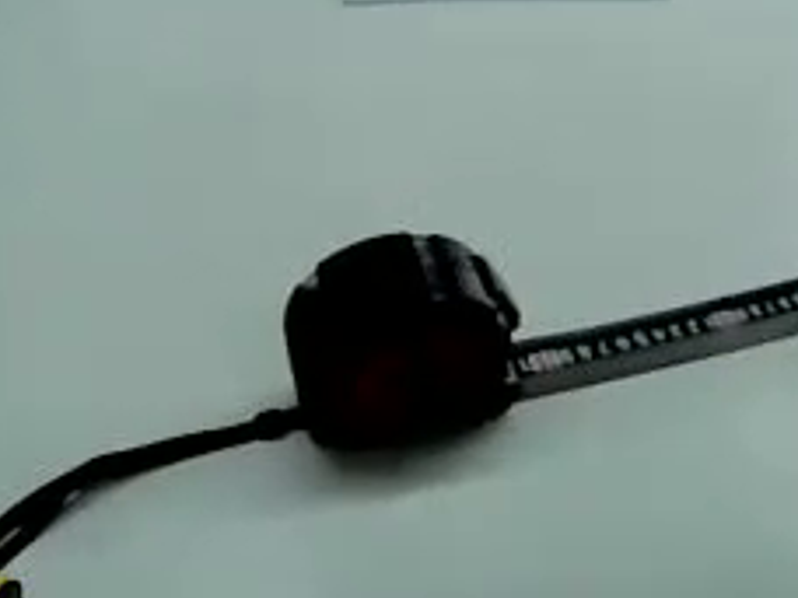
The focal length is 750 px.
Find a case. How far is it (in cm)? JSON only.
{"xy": [407, 340], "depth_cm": 25.8}
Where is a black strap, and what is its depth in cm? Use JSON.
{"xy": [103, 473], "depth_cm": 25.2}
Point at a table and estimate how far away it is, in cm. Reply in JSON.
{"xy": [575, 127], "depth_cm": 45.2}
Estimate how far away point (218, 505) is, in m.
0.257
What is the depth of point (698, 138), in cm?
46.1
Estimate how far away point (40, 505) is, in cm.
23.7
